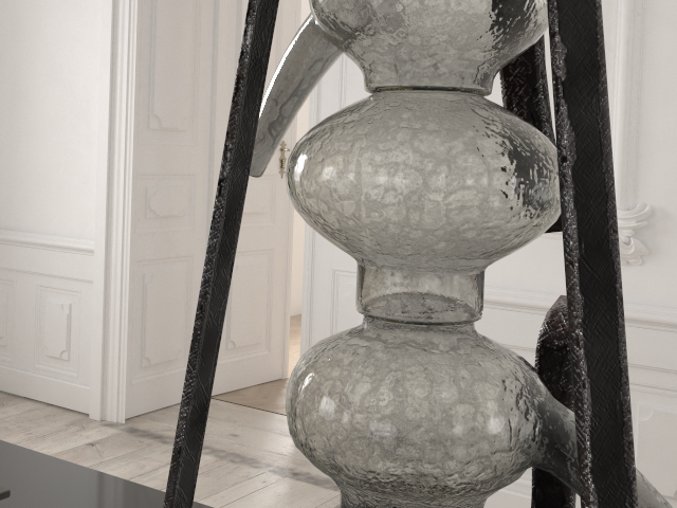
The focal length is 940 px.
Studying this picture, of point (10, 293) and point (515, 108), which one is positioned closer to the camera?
point (515, 108)

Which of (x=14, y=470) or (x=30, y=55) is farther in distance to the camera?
(x=30, y=55)

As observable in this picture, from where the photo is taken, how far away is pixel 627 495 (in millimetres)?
296

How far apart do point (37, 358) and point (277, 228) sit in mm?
1413

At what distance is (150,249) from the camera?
4.34 m

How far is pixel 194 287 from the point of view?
463cm

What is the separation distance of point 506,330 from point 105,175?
77.2 inches

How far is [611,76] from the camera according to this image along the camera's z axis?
3.00 m

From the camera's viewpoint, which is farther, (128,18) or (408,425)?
(128,18)

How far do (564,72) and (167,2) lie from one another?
4.20 meters

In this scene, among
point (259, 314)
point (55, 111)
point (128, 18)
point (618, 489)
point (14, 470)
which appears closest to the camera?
point (618, 489)

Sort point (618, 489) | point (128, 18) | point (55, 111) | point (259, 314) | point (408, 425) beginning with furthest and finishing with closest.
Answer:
point (259, 314) > point (55, 111) > point (128, 18) > point (408, 425) > point (618, 489)

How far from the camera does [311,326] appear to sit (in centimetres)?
436

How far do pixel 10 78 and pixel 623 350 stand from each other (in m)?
4.66

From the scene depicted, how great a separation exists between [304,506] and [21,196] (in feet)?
7.15

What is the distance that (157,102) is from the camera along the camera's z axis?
168 inches

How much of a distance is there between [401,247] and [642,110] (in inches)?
111

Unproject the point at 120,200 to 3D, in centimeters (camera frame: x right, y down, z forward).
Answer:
(-98, -24, 416)

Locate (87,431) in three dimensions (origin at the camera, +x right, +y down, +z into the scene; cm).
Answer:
(-110, 77, 411)

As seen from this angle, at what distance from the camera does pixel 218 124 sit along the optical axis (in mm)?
4623

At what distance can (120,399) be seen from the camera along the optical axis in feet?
13.9

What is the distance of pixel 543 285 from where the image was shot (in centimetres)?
317

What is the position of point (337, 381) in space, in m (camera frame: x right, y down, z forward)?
(0.00, 0.05, 0.34)
